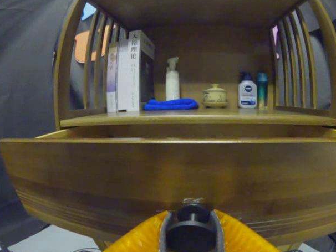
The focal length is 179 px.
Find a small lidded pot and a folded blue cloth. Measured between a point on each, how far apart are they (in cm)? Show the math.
Small lidded pot: pixel (214, 96), depth ≈ 52.5 cm
Folded blue cloth: pixel (171, 104), depth ≈ 46.5 cm
Offset across the image ≈ 13.2 cm
Depth offset = 52.5 - 46.5 = 6.0 cm
Straight-line distance = √(offset across the image² + depth offset²) = √(13.2² + 6.0²) = 14.5 cm
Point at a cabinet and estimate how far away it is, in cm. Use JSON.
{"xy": [200, 45], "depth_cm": 55.3}
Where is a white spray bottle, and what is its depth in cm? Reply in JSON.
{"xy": [172, 79], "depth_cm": 54.5}
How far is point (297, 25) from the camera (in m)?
0.316
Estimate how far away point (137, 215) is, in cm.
14.3
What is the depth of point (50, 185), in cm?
13.7
